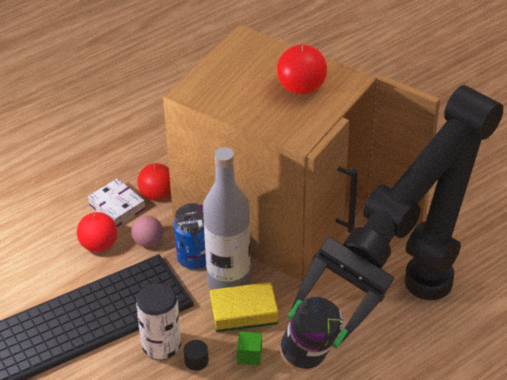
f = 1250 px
> Does the ball stretch wider than 0.3 feet? True or false?
False.
> To grasp the jar near 310,333, what opening width is needed in feet?
Around 0.2 feet.
> how far away is the bottle near 226,227 from the keyboard near 80,320
[feet]
Around 1.0 feet.
> Does the bottle near 226,227 stretch wider than 0.11 feet? True or false?
True.
> Camera distance of the keyboard in feet?
Around 6.9 feet.
